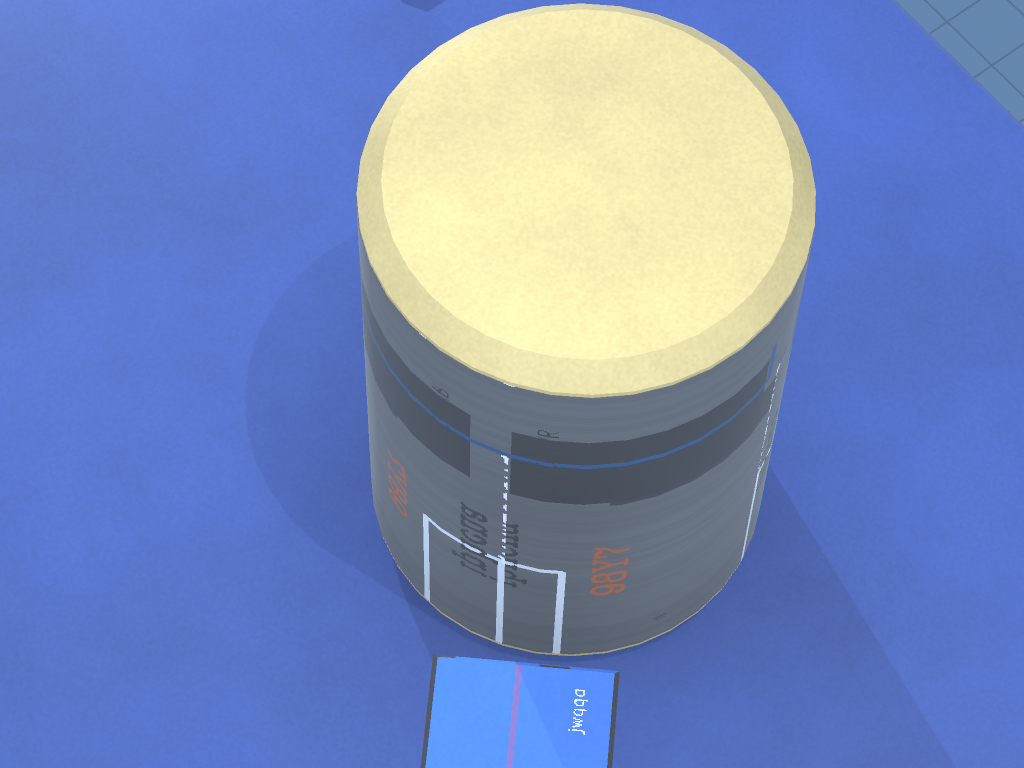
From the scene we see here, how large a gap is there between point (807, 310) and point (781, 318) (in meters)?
0.118

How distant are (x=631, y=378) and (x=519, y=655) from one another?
4.28 inches

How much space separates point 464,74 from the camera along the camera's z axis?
505 mm

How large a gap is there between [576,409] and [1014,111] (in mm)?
1261

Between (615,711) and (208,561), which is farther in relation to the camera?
(208,561)

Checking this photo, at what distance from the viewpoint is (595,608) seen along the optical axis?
21.78 inches

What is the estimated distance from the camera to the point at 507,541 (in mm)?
533

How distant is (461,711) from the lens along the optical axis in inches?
19.10

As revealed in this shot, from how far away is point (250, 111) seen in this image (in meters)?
0.632

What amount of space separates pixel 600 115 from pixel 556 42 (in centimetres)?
1.6

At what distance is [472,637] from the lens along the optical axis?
0.577 meters

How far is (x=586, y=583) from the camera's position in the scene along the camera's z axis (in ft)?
1.783

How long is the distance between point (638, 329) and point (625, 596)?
8.3 cm

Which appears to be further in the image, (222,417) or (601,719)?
(222,417)

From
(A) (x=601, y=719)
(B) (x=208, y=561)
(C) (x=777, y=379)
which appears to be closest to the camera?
(A) (x=601, y=719)

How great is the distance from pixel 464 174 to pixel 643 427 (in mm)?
50

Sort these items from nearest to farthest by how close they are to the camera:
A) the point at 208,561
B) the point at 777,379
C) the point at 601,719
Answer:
the point at 601,719
the point at 777,379
the point at 208,561

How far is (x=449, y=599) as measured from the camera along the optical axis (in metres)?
0.567

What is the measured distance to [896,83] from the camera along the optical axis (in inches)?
25.11

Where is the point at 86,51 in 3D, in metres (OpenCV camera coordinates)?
(-0.088, -0.068, 0.638)

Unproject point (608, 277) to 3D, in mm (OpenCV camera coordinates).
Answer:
(15, -17, 487)

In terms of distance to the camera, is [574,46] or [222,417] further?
[222,417]

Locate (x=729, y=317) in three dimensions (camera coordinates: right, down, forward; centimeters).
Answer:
(3.4, -1.0, 48.4)
